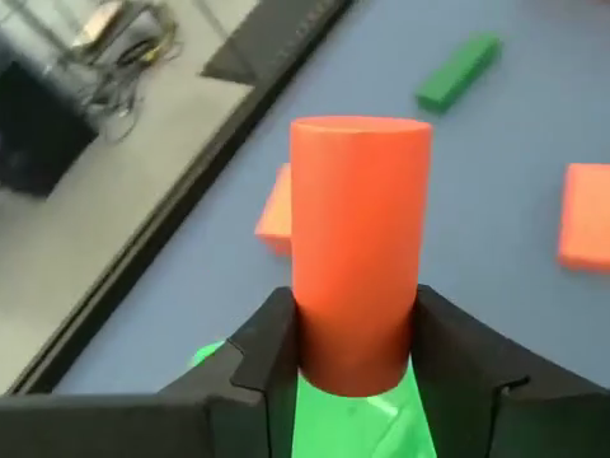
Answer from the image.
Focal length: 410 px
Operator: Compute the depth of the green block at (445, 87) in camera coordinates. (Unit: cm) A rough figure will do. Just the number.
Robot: 31
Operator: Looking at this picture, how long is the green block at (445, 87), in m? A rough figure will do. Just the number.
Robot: 0.08
